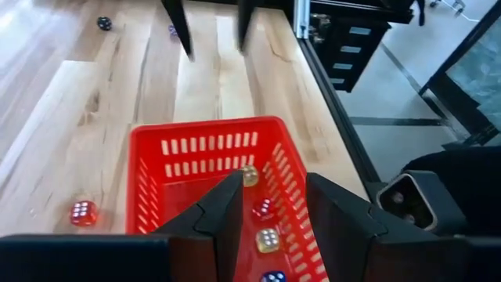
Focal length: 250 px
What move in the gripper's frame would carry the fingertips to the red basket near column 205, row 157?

Left by 49 millimetres, down by 27 millimetres, forward by 96 millimetres

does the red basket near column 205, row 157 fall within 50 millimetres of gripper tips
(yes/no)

No

